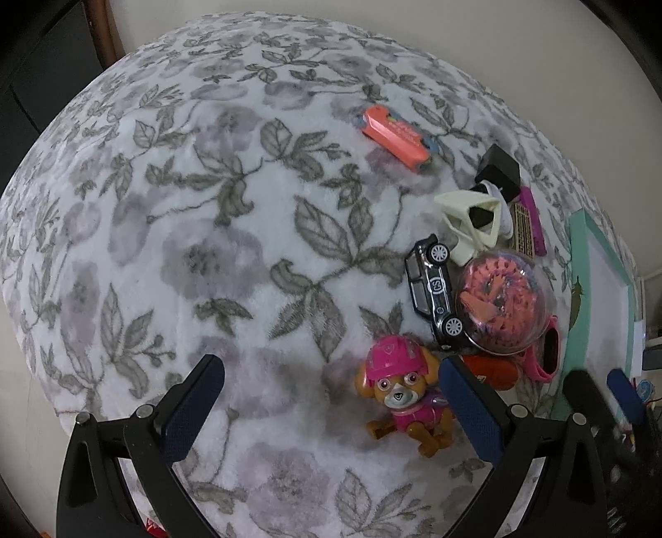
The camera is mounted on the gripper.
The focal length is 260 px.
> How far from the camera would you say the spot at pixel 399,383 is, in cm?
Looks like 11.8 cm.
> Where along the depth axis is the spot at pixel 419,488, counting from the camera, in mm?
127 mm from the camera.
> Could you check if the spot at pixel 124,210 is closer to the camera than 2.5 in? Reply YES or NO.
NO
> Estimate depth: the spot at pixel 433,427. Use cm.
Around 12.2 cm.
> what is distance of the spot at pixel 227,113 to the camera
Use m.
I'd say 0.181 m.
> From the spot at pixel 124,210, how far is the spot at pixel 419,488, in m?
They're about 0.307 m apart.
